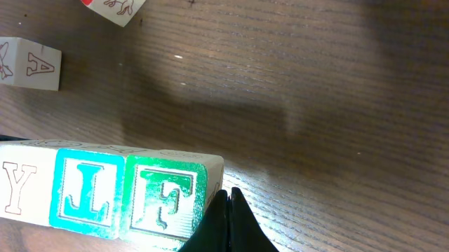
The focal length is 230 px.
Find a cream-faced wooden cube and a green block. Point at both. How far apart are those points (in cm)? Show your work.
Cream-faced wooden cube: at (30, 60), depth ≈ 14.8 cm
Green block: at (165, 183), depth ≈ 7.5 cm
Difference across the image ≈ 12.4 cm
Depth difference = 14.8 − 7.5 = 7.3 cm
Straight-line distance = √(difference across the image² + depth difference²) = √(12.4² + 7.3²) = 14.4 cm
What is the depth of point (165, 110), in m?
0.146
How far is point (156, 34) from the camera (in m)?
0.148
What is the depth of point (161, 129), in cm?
14.7
